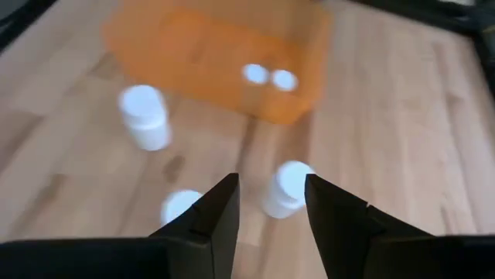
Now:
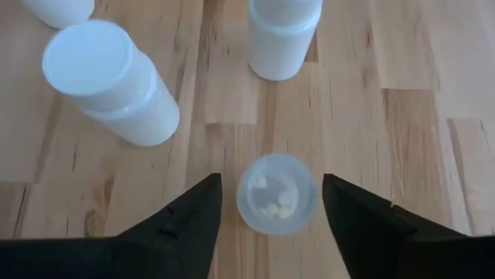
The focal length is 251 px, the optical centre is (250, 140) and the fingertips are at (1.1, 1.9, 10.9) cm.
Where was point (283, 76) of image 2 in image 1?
[280, 217]
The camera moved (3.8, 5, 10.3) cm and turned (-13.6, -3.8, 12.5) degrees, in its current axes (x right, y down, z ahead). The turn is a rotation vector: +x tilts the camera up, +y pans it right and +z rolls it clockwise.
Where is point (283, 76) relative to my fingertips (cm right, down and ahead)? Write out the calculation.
Match in image 1: (280, 217)
Lens distortion: small
With the camera's turn undone = (280, 217) rotated by (13.6, 3.8, -12.5) degrees = (305, 146)
Parallax in y = 146 − 76 = 70 px
Pixels from centre = 146 − 140 = 6 px
Depth = (focal length × move down − pixels from centre × move ahead) ÷ parallax = (251 × 5 − 6 × 10.3) ÷ 70 = (1255 − 61.8) ÷ 70 = 1193.2 ÷ 70 = 17.0 cm
Right of the camera = (x − centre x) × depth ÷ focal length = (283 − 250) × 17.0 ÷ 251 = 2.2 cm
Down from the camera = (y − centre y) × depth ÷ focal length = (76 − 140) × 17.0 ÷ 251 = -4.3 cm
From the fingertips = (right, down, depth) − fingertips = (2.2, -4.3, 17.0) − (1.1, 1.9, 10.9) = (1.1, -6.2, 6.1) cm
Between the fingers? no
